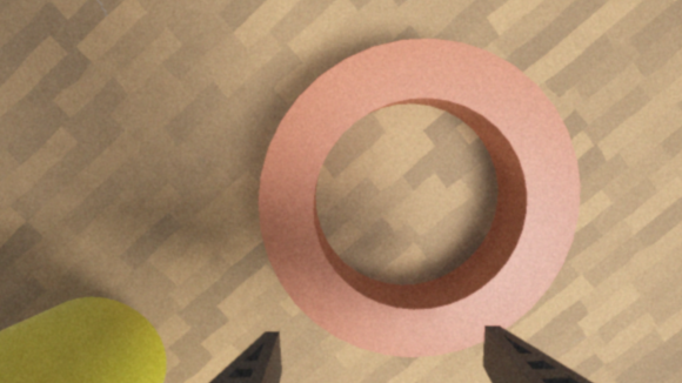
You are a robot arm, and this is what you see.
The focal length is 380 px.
extra depth of the point at (452, 284) over the point at (480, 65): 25 mm
distance camera to the point at (68, 152): 151 mm
the point at (400, 54) distance from lens: 126 mm
